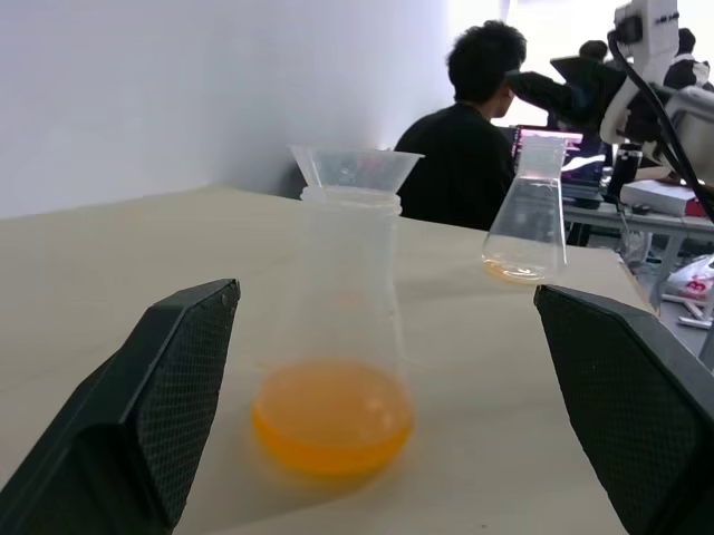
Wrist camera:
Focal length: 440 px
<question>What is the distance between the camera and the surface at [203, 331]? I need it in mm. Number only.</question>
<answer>78</answer>
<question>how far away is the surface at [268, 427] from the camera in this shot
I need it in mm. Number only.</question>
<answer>231</answer>
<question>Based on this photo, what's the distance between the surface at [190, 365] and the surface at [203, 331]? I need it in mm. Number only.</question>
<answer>8</answer>
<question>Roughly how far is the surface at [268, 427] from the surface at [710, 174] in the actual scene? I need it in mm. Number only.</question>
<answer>344</answer>
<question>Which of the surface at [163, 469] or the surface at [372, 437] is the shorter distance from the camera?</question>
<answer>surface at [163, 469]</answer>
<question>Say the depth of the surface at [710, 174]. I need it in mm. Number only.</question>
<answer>310</answer>
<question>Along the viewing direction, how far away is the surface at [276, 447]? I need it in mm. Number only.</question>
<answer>226</answer>
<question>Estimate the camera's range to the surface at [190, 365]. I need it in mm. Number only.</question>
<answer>72</answer>
